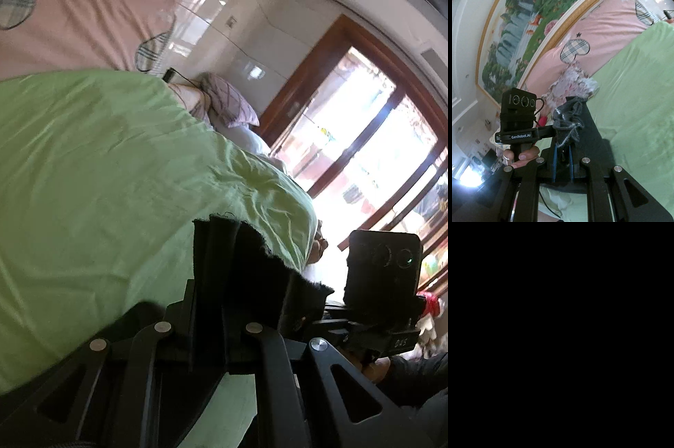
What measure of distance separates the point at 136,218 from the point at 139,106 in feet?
1.181

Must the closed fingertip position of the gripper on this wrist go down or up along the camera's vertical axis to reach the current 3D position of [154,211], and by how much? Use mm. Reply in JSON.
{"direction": "up", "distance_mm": 55}

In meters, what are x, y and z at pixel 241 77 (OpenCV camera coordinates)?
(0.173, -1.255, 1.511)

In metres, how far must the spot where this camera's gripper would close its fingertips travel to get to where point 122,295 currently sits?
0.108

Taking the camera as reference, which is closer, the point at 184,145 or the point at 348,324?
the point at 348,324

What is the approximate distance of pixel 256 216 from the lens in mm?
394

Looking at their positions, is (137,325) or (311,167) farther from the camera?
(311,167)

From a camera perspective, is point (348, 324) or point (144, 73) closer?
point (348, 324)

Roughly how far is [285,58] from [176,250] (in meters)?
1.919

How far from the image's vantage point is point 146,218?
10.36 inches

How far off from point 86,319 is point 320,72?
2154 millimetres

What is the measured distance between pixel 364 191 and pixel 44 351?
242.3 centimetres

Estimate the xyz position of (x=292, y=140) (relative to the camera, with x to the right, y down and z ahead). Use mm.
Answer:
(713, -861, 2011)

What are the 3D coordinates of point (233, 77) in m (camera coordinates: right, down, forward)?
(0.105, -1.249, 1.506)

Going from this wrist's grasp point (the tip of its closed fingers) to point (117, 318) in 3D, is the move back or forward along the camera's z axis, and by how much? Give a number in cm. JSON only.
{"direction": "forward", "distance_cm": 3.7}

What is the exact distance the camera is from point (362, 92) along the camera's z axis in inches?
54.65

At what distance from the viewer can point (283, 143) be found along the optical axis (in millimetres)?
2056

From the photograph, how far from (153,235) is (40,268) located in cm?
14.3

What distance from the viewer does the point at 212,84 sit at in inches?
51.06

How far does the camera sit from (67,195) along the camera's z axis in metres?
0.210

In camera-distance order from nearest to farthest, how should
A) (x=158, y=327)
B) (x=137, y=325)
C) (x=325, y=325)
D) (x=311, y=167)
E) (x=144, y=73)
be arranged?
1. (x=158, y=327)
2. (x=325, y=325)
3. (x=137, y=325)
4. (x=144, y=73)
5. (x=311, y=167)

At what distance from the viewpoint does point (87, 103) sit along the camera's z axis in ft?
1.080

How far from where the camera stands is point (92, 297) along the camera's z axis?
16.4 centimetres

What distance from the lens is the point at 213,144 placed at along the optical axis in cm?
53.0

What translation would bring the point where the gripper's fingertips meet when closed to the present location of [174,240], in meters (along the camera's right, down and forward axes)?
(-0.053, -0.017, 0.136)

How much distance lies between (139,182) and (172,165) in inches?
3.53

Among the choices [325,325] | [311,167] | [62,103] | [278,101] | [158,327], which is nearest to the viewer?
[158,327]
